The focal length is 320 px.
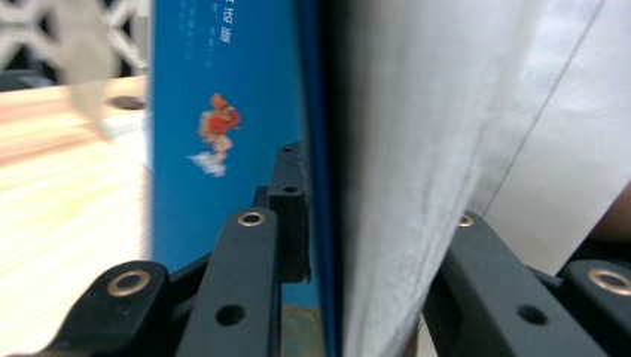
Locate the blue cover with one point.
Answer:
[225, 134]

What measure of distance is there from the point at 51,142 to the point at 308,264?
359 mm

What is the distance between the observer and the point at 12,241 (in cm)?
22.1

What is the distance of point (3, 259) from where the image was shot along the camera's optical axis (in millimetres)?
209

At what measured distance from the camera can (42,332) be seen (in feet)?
0.588

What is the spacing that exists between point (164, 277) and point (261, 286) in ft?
0.063

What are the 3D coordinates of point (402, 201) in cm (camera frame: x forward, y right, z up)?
(6.3, 1.7, -0.4)

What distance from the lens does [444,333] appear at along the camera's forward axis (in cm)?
6.8

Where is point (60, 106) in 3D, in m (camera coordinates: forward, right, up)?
(0.384, -0.306, 0.087)

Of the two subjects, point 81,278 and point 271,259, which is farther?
point 81,278

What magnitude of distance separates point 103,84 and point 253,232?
0.314 meters

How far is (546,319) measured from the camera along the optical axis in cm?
5.0

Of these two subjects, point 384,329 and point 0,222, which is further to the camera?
point 0,222

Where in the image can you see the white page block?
(402,149)

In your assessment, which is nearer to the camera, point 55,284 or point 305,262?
point 305,262

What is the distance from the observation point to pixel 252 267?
0.201 feet

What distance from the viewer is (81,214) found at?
0.835ft

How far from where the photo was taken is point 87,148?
0.329m

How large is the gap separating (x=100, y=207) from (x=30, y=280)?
76 mm
